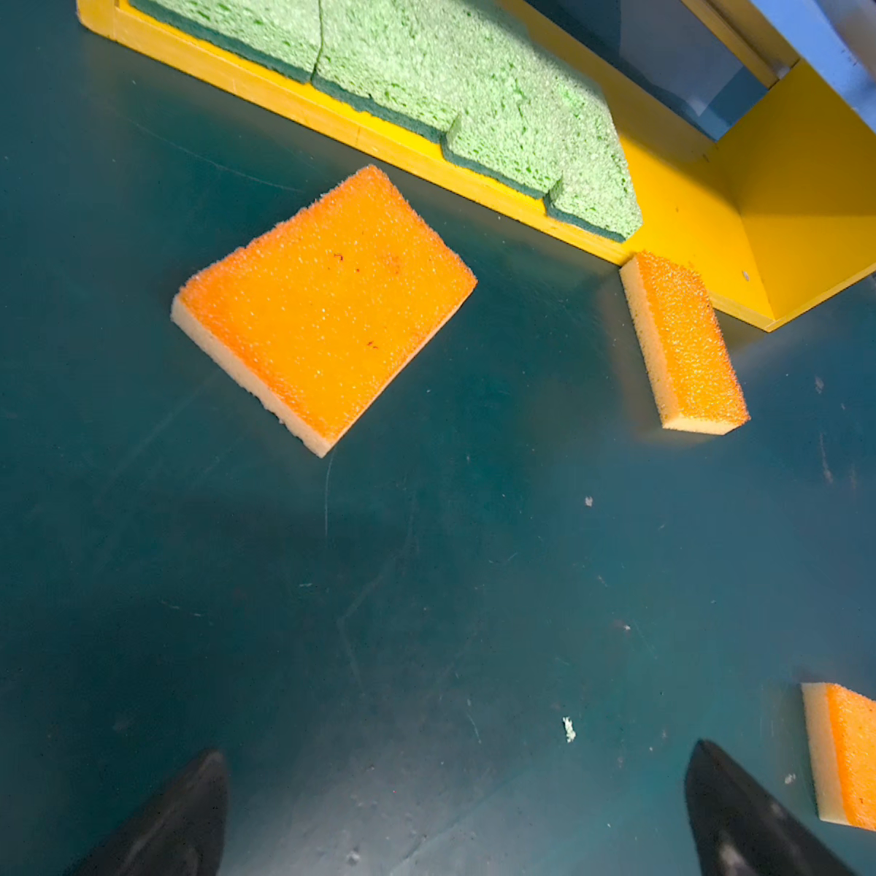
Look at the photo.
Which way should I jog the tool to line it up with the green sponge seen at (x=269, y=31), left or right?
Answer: Left
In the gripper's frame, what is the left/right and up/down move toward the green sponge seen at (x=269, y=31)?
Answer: Left: 7.3 centimeters, up: 15.2 centimeters
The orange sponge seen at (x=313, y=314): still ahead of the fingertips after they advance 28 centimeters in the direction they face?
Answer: Nope
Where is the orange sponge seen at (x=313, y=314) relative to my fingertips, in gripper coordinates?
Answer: Left: 5.1 centimeters, up: 5.8 centimeters, forward: 12.7 centimeters
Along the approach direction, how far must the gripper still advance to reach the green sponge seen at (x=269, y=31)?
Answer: 19.8 centimeters
